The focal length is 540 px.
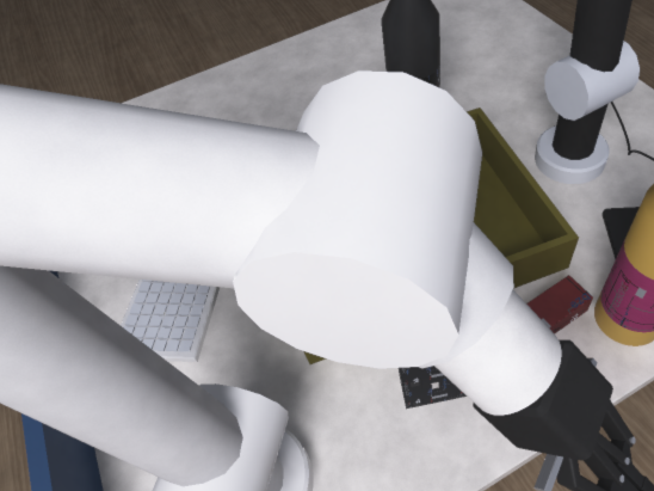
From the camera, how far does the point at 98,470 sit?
0.713m

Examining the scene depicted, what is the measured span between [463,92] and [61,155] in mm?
921

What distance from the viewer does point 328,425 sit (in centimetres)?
69.1

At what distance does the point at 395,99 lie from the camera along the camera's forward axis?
25.4cm

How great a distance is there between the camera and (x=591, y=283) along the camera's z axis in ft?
2.427

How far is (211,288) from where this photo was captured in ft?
2.740

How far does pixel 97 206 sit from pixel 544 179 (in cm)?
78.9

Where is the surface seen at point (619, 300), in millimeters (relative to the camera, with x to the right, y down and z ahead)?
(358, 67, 627)

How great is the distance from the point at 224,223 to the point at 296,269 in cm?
3.8

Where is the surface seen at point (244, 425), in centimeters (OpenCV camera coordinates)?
(-7.9, 17.5, 53.2)

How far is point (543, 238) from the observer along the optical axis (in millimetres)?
787

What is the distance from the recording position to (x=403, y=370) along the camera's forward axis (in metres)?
0.589

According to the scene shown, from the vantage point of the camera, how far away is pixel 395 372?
2.352 feet

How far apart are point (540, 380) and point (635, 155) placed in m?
0.744

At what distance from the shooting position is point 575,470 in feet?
1.030

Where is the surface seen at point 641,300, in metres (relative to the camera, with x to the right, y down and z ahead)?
(0.367, 0.064, 0.596)

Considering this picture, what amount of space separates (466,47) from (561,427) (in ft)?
3.244
